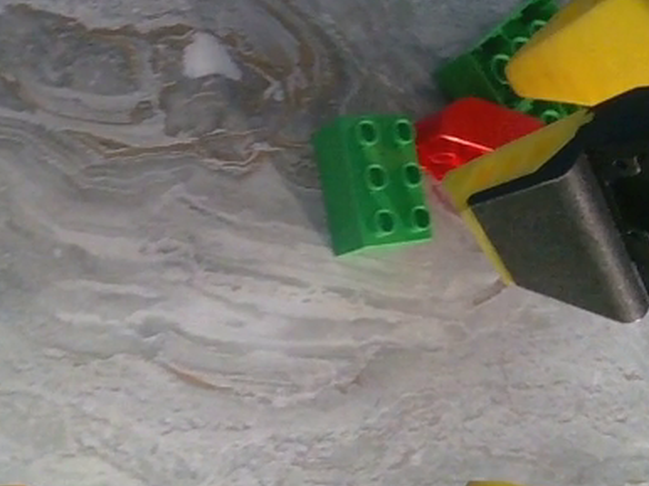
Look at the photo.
How far away does the green lego at x=367, y=153 sit from the point where this was shot? Report lengths in cm. A rough figure will do. Use a full sentence.
The image puts the green lego at x=367, y=153 at a depth of 23 centimetres.
I want to know how far the green brick at x=480, y=71 is from the camera. Report lengths in cm. A rough figure will do. Use a full sentence.
From the viewpoint of this photo, the green brick at x=480, y=71 is 26 centimetres away.
I'm curious how wide the green lego at x=367, y=153 is. Report lengths in cm. A rough figure will do. Use a full sentence.
The breadth of the green lego at x=367, y=153 is about 4 centimetres.
How long would a straight line from the green brick at x=480, y=71 to the green lego at x=367, y=153 be? Report lengths in cm. A rough figure will do. Use a full sentence.
The vector from the green brick at x=480, y=71 to the green lego at x=367, y=153 has a length of 7 centimetres.
